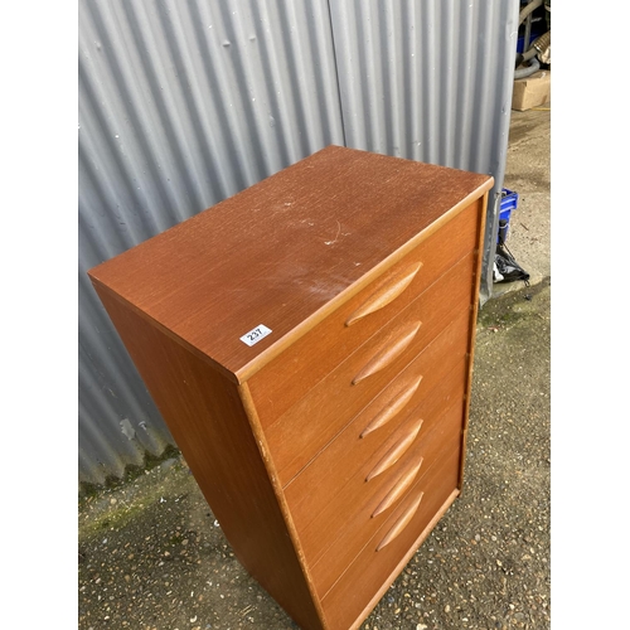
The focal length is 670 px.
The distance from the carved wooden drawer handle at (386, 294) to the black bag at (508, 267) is 141 centimeters.
